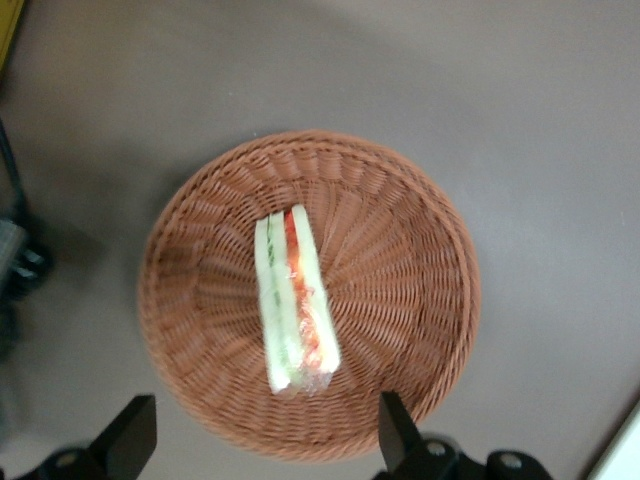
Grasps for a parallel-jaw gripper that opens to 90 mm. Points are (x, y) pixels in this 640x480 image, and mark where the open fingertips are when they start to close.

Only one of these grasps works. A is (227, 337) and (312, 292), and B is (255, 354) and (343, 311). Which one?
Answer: B

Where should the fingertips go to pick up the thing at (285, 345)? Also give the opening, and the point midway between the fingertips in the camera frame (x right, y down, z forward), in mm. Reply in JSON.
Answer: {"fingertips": [[258, 341], [343, 320]], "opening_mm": 65, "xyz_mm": [-16, 63, 286]}

